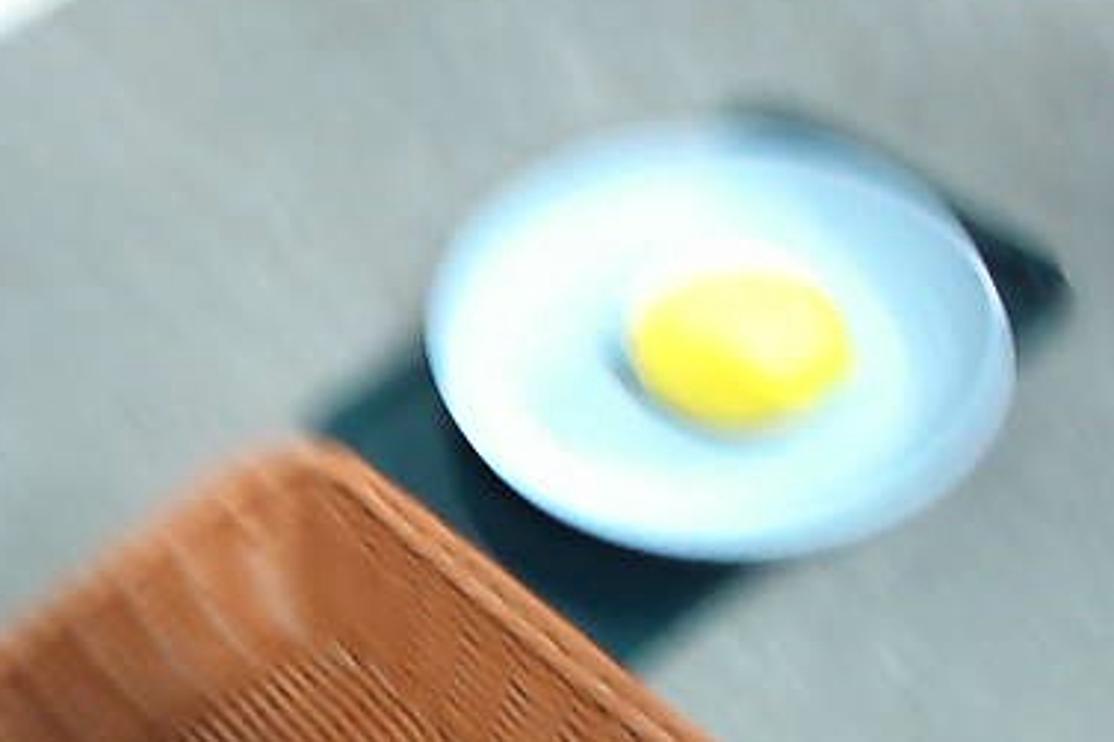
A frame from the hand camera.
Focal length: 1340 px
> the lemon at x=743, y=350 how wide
The lemon at x=743, y=350 is approximately 73 mm in width.
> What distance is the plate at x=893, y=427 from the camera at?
The plate at x=893, y=427 sits 482 mm from the camera.
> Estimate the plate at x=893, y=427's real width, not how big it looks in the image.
The plate at x=893, y=427 measures 208 mm across.
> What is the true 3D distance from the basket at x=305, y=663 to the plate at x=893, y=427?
A straight line from the basket at x=305, y=663 to the plate at x=893, y=427 would be 226 mm long.
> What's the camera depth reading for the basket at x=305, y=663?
Along the camera's viewing axis, the basket at x=305, y=663 is 459 mm out.
